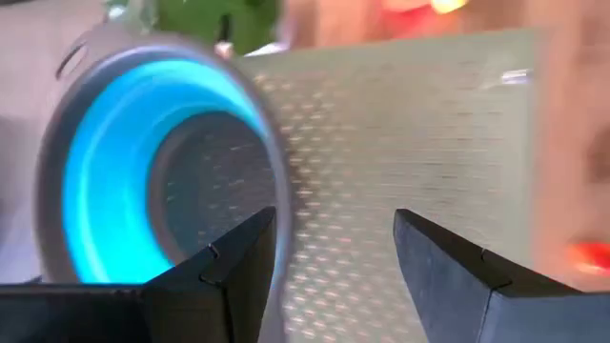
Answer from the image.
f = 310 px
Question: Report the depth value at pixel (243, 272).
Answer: 2.7 inches.

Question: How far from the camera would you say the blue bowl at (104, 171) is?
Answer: 9.3 inches.

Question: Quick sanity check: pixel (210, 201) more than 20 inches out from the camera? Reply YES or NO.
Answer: NO.

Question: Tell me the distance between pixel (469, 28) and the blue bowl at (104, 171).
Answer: 14.7 inches.

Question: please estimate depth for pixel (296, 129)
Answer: 8.8 inches.

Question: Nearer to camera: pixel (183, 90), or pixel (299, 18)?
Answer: Pixel (183, 90).

